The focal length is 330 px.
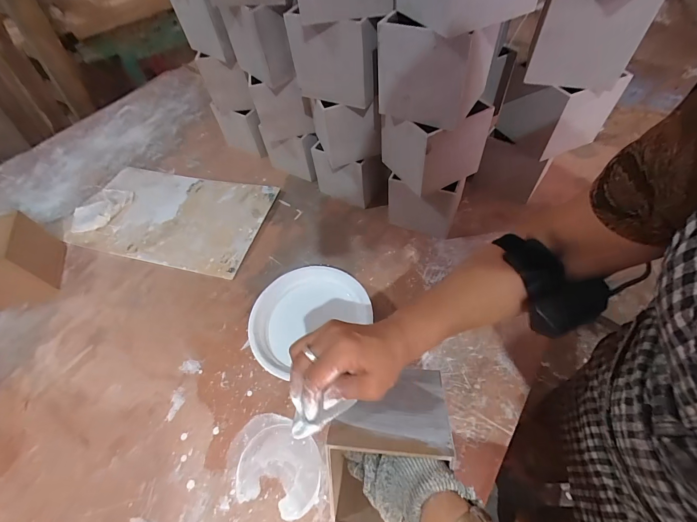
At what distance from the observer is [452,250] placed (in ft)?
1.871

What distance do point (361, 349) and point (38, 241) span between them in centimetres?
64.7

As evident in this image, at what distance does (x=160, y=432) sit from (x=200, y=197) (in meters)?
0.462

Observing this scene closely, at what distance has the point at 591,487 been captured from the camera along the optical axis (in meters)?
0.484

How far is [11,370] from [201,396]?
12.77 inches

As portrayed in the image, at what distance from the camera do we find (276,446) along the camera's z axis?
42.1 cm

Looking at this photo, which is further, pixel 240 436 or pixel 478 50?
pixel 240 436

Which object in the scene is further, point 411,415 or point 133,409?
point 133,409

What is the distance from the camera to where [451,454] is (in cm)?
27.4

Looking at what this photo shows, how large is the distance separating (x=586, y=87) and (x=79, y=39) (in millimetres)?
1772

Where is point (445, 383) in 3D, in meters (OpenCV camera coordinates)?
(0.133, 0.169, 0.450)

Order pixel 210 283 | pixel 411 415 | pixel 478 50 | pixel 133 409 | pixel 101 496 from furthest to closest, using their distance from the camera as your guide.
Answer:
pixel 210 283, pixel 133 409, pixel 101 496, pixel 478 50, pixel 411 415

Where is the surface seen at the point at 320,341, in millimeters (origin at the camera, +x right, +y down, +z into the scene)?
(-25, 73, 294)

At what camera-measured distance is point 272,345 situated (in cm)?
46.4

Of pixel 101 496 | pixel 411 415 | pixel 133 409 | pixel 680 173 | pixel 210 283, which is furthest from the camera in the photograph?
pixel 210 283

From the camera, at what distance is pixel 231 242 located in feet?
2.024

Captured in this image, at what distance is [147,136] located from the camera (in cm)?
86.7

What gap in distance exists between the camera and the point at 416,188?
1.721 feet

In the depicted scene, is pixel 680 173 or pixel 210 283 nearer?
pixel 680 173

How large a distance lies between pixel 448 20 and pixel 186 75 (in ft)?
3.224

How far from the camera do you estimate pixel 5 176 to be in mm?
804

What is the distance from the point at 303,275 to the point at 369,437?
270mm

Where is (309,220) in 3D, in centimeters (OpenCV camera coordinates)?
(-7.7, -7.9, 64.1)
